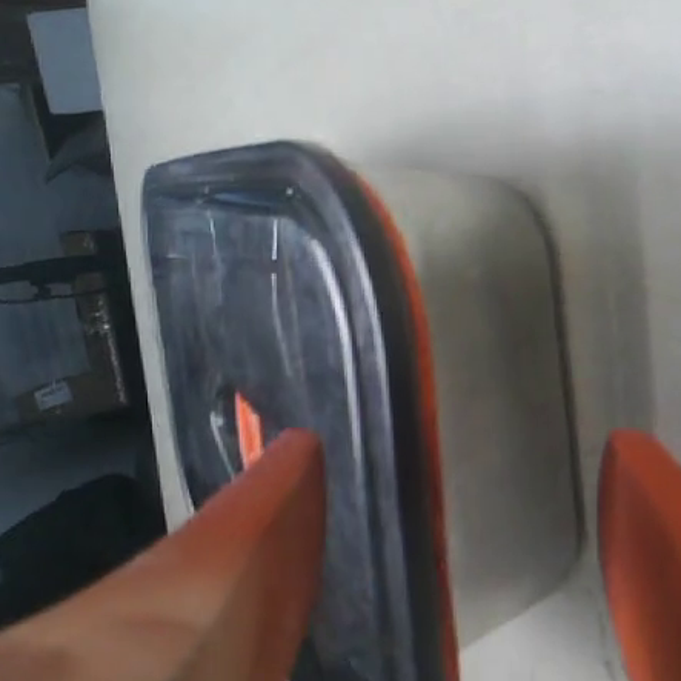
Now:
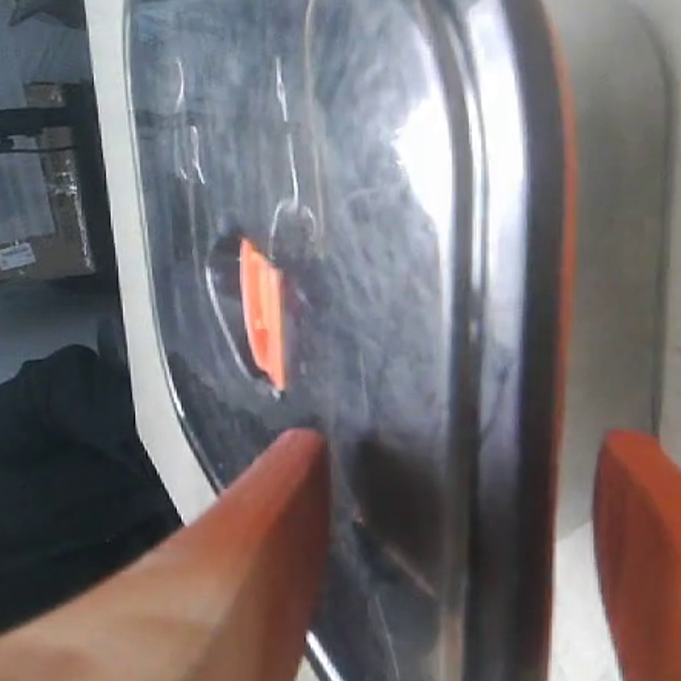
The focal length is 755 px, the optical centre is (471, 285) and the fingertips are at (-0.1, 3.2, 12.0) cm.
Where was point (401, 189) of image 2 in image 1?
[324, 360]
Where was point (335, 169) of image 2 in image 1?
[285, 345]
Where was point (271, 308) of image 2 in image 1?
[256, 444]
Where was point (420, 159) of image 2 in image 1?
[331, 340]
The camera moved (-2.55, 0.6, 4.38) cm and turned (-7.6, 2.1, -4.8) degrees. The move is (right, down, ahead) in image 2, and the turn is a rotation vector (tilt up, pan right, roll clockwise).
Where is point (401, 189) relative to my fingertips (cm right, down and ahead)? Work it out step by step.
Same point in image 1: (324, 360)
Lens distortion: small
Without the rotation = (324, 360) rotated by (7.6, -2.1, 4.8) degrees = (294, 246)
Parallax in x = 294 - 401 = -107 px
Pixels from centre = 294 - 471 = -177 px
Depth = (focal length * move right - pixels from centre * move ahead) / parallax = (755 * (-2.55) - (-177) * 4.38) / (-107) = (-1925.25 - (-775.26)) / (-107) = -1149.99 / (-107) = 10.7 cm
Right of the camera = (x - centre x) * depth / focal length = (401 - 471) * 10.7 / 755 = -1.0 cm
Down from the camera = (y - centre y) * depth / focal length = (189 - 285) * 10.7 / 755 = -1.4 cm
From the fingertips = (right, down, depth) - fingertips = (-1.0, -1.4, 10.7) - (-0.1, 3.2, 12.0) = (-0.9, -4.6, -1.3) cm
Would closing now pinch that exact spot? no
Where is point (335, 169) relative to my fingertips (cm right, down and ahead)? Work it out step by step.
Same point in image 1: (285, 345)
Lens distortion: small
Without the rotation = (285, 345) rotated by (7.6, -2.1, 4.8) degrees = (255, 228)
Parallax in x = 255 - 335 = -80 px
Pixels from centre = 255 - 471 = -216 px
Depth = (focal length * move right - pixels from centre * move ahead) / parallax = (755 * (-2.55) - (-216) * 4.38) / (-80) = (-1925.25 - (-946.08)) / (-80) = -979.17 / (-80) = 12.2 cm
Right of the camera = (x - centre x) * depth / focal length = (335 - 471) * 12.2 / 755 = -2.2 cm
Down from the camera = (y - centre y) * depth / focal length = (169 - 285) * 12.2 / 755 = -1.9 cm
From the fingertips = (right, down, depth) - fingertips = (-2.2, -1.9, 12.2) - (-0.1, 3.2, 12.0) = (-2.1, -5.1, 0.2) cm
Would closing now pinch that exact spot? no
